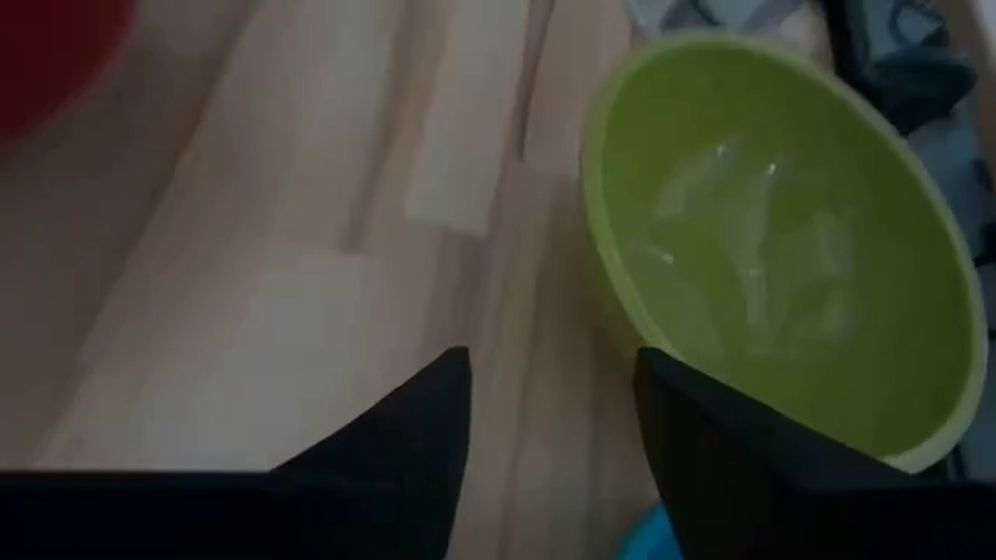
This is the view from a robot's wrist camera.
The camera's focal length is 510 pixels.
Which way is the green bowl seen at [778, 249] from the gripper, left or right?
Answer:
Right
